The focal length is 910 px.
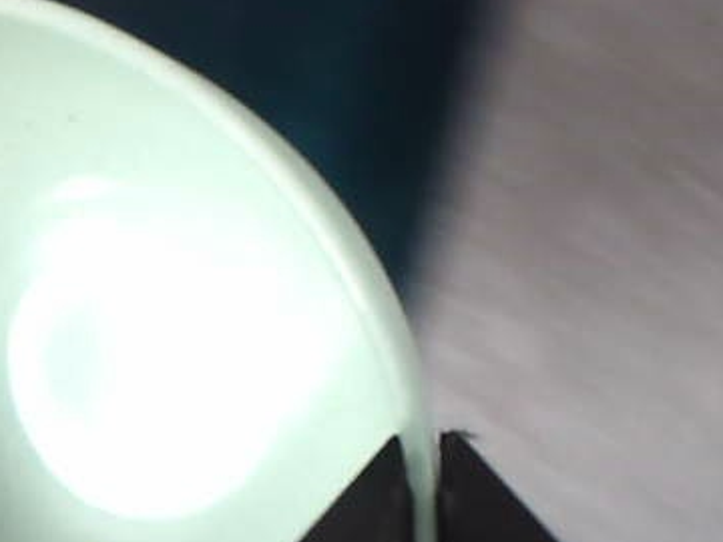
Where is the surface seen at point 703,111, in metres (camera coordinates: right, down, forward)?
(0.100, -0.047, 0.258)

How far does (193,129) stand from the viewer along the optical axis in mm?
141

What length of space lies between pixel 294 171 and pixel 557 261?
177 mm

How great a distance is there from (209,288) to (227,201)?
0.019 metres

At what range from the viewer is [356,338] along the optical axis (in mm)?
142

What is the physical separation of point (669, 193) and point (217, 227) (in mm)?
158

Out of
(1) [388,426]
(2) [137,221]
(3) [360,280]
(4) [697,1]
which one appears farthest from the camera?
(4) [697,1]

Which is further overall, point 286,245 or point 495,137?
point 495,137

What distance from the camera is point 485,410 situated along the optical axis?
280 mm

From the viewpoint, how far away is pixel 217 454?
0.166m

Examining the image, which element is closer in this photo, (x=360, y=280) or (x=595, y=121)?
(x=360, y=280)

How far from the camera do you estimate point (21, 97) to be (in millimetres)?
147

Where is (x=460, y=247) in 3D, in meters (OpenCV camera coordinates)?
(0.031, -0.007, 0.281)

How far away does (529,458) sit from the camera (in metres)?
0.277

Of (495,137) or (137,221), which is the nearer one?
(137,221)

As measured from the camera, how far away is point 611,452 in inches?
10.61

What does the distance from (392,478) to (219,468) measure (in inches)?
2.51

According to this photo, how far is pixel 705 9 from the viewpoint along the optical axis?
25.7cm

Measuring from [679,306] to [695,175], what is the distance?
0.127ft

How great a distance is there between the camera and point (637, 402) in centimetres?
26.7

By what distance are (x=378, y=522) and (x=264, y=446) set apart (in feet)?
0.217

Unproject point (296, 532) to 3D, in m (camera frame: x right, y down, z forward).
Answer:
(-0.011, 0.044, 0.154)

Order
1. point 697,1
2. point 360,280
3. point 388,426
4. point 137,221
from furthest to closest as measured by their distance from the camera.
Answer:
point 697,1 > point 137,221 > point 388,426 > point 360,280
